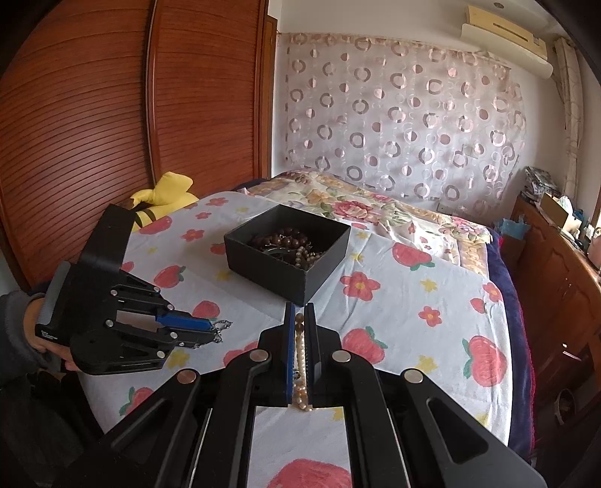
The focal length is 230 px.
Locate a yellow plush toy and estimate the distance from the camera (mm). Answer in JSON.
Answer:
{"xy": [165, 191], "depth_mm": 677}

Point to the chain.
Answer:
(222, 324)

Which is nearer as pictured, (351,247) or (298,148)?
(351,247)

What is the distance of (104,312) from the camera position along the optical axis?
0.464ft

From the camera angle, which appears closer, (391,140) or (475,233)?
(475,233)

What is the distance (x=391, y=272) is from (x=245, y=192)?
0.838 metres

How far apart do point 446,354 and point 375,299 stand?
12.1cm

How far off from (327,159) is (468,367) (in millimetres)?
2186

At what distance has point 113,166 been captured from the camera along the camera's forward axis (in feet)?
2.067

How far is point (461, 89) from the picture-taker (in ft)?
3.825

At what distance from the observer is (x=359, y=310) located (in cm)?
27.2

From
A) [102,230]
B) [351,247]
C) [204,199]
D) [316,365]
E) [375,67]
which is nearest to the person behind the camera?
[316,365]

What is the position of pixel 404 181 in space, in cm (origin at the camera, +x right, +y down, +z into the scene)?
(95.0, -64.6, 186.7)

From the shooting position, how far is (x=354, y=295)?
294mm

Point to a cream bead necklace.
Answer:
[300,349]

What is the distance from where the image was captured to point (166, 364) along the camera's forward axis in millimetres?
192

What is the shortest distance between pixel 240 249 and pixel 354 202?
106.7 cm

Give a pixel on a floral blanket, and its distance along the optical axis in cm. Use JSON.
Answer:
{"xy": [357, 202], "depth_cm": 124.6}

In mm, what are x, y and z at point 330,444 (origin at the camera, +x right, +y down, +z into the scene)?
(26, 160, 143)

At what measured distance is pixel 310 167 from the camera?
7.324 feet

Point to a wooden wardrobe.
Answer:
(112,112)

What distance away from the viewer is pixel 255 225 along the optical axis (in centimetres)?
34.4
